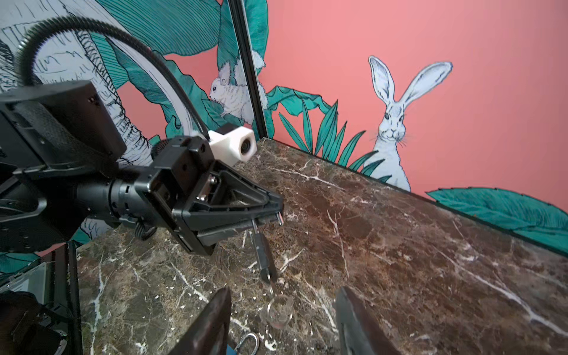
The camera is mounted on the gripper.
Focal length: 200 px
The dark padlock @ [261, 255] is how far from the point at [453, 226]?

about 48.4cm

Work out whether the point at [85, 214] or the dark padlock @ [261, 255] is the more distant one.

the point at [85, 214]

Is the point at [453, 226] nearer the camera than the point at [258, 136] is?

yes

What's the distance from my viewpoint to the point at [316, 267]?

about 41.3cm

Give the depth of the point at [101, 162] relative to the camera.

about 16.9cm

Work out how far the point at [225, 233] is from the camera's viewpoint.

about 17.9cm

Is distance camera to the point at [404, 264] smaller than 60cm?

yes

